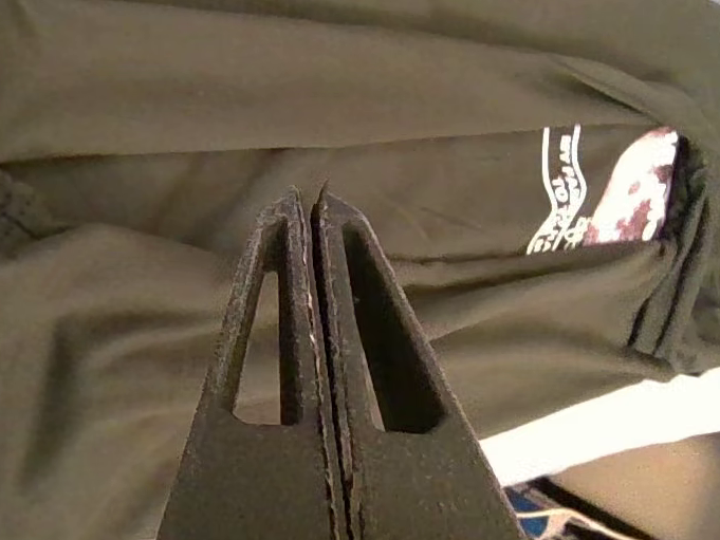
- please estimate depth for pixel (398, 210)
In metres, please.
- From the viewpoint of this photo, pixel (398, 210) is 0.261m away.
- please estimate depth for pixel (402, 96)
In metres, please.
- From the viewpoint of this photo, pixel (402, 96) is 0.233m away.
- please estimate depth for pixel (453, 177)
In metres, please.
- From the viewpoint of this photo, pixel (453, 177) is 0.277m away.
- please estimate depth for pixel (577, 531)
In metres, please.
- From the viewpoint of this photo, pixel (577, 531) is 1.456m away.
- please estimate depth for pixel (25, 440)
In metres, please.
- From the viewpoint of this photo, pixel (25, 440) is 0.179m away.
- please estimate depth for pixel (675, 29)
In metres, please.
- From the viewpoint of this photo, pixel (675, 29) is 0.355m away.
